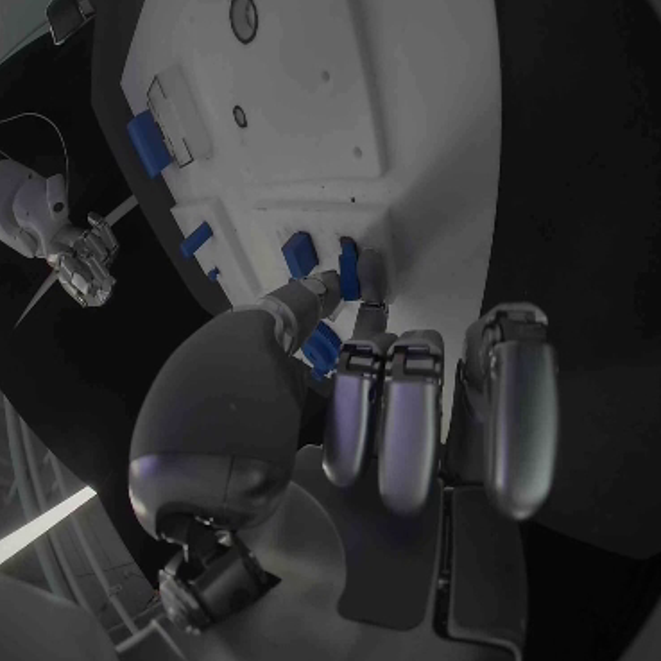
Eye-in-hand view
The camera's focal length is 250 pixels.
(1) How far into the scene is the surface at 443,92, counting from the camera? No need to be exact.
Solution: 7 centimetres.
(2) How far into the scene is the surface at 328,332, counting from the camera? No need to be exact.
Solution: 24 centimetres.
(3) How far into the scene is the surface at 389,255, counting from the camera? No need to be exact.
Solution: 13 centimetres.
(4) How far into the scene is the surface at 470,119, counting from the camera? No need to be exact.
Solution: 7 centimetres.
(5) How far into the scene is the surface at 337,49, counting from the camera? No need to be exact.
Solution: 7 centimetres.
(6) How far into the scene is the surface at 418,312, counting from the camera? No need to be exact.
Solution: 16 centimetres.
